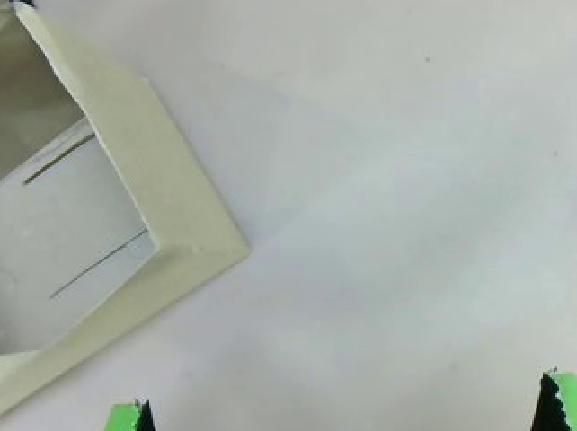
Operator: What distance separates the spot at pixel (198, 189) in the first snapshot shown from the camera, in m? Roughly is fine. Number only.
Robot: 0.22
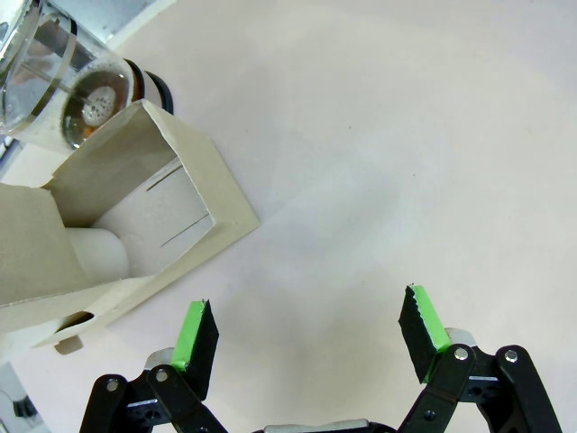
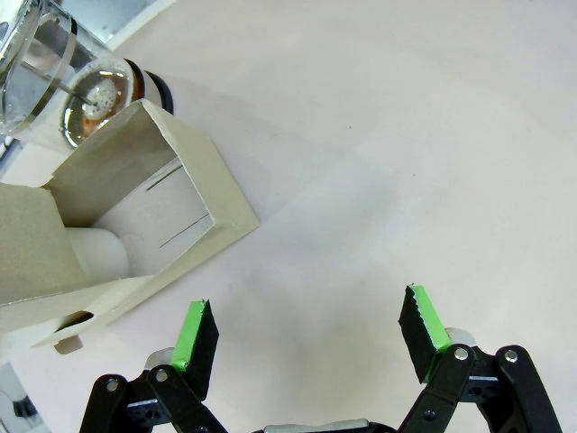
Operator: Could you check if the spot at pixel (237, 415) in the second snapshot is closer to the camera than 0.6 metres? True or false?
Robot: True.
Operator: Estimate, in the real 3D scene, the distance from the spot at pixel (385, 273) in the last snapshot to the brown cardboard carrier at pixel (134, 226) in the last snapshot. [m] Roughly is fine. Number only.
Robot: 0.20
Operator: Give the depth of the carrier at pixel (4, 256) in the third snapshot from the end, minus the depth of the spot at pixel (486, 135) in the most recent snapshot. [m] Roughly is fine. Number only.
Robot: 0.04
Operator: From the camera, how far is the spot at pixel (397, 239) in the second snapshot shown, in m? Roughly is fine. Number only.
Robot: 0.23
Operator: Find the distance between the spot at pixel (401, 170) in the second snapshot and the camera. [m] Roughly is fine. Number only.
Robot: 0.23
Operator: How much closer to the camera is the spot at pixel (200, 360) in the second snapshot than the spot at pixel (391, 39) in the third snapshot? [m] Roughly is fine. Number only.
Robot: 0.13
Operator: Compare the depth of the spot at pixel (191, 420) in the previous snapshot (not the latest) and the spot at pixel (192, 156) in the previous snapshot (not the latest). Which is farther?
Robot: spot at pixel (192, 156) in the previous snapshot (not the latest)
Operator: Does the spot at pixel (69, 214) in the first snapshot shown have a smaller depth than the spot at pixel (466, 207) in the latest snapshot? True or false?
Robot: False.
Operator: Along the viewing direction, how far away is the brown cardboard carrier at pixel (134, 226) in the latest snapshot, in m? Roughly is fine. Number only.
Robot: 0.26
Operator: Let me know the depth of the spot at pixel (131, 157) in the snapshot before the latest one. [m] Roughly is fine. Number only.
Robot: 0.21
